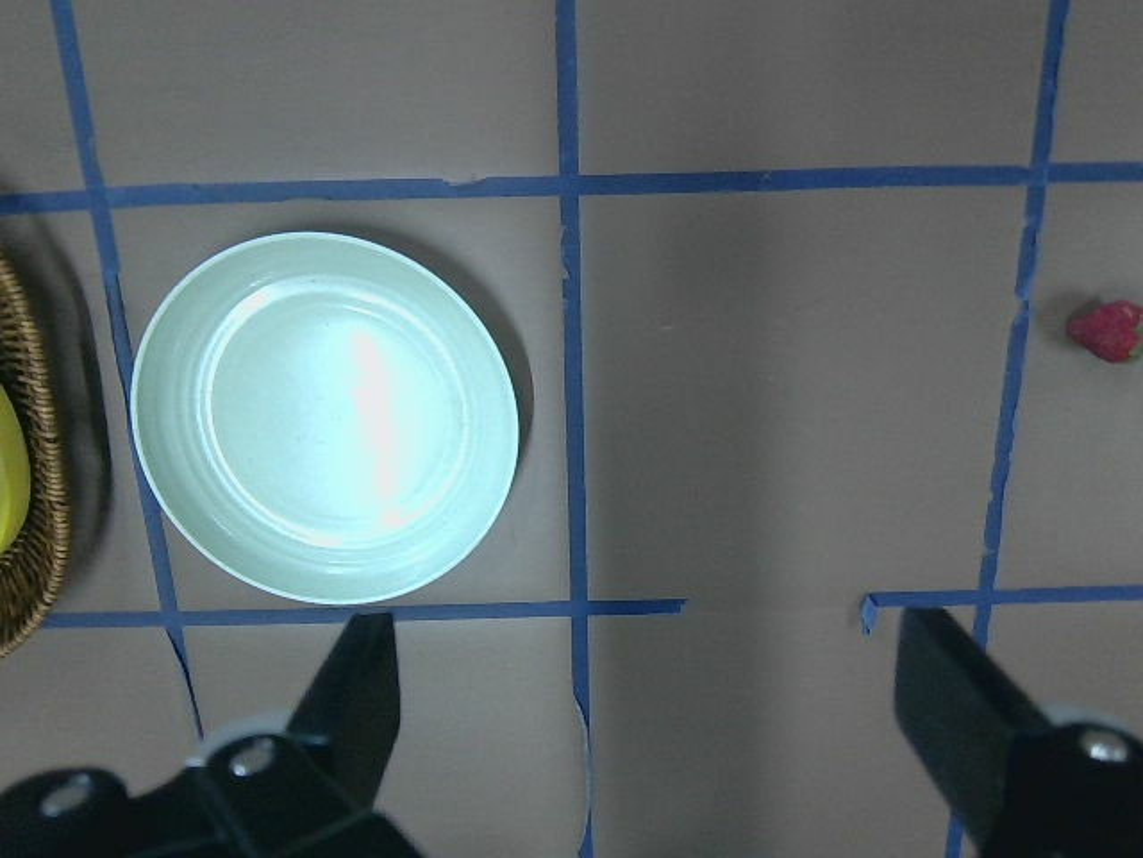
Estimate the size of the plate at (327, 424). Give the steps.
True size ≈ 19.9 cm
Edge pixels: (133, 418), (517, 418)
Size in pixels = 517 − 133 = 384 px
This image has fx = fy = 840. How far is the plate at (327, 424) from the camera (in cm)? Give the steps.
Depth = focal length × true size ÷ size in pixels = 840 × 19.9 ÷ 384 = 43.5 cm
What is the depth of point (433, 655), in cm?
49.8
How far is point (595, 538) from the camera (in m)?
0.478
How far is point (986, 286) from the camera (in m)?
0.439
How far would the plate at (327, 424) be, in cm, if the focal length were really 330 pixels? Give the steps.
Depth = focal length × true size ÷ size in pixels = 330 × 19.9 ÷ 384 = 17.1 cm
